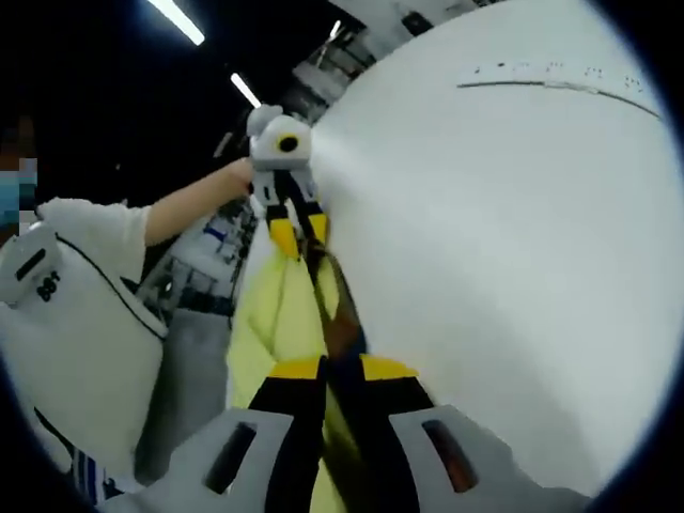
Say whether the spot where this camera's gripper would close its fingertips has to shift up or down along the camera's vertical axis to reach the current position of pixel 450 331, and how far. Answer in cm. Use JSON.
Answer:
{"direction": "up", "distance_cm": 2.1}

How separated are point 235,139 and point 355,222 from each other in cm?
634.2

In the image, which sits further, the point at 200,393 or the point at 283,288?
the point at 200,393

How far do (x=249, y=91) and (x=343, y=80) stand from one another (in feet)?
7.132

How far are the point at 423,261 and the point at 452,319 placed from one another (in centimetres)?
4.3

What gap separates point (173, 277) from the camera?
357.9 cm

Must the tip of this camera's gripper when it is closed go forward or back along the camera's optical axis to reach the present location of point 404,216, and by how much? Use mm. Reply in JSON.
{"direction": "forward", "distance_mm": 35}

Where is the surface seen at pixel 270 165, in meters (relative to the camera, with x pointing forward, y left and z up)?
(0.255, 0.084, 0.113)

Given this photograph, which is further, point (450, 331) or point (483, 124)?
point (483, 124)

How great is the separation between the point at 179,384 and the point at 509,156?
0.585 meters

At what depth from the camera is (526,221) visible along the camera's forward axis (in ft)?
0.263

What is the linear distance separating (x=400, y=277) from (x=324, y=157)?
1.571ft

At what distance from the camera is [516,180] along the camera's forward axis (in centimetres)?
9.1

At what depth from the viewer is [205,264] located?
4.229m

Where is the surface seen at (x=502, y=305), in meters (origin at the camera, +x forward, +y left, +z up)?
(0.077, -0.069, -0.020)

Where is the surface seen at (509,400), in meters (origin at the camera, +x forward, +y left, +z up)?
(0.054, -0.063, -0.053)

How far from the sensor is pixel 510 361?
0.204ft

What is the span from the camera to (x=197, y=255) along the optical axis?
4.216 m

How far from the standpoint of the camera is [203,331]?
0.437 m

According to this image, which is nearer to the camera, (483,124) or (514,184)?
(514,184)

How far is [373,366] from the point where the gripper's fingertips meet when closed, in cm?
3.5

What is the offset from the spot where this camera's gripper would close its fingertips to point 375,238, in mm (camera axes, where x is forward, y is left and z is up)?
(53, -18, 70)

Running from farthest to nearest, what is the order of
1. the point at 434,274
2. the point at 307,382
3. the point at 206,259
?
the point at 206,259 > the point at 434,274 > the point at 307,382

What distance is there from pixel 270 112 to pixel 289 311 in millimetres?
232

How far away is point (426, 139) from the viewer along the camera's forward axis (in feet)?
0.611

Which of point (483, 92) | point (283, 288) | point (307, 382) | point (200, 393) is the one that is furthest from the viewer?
point (200, 393)

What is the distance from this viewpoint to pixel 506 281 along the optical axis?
0.262 feet
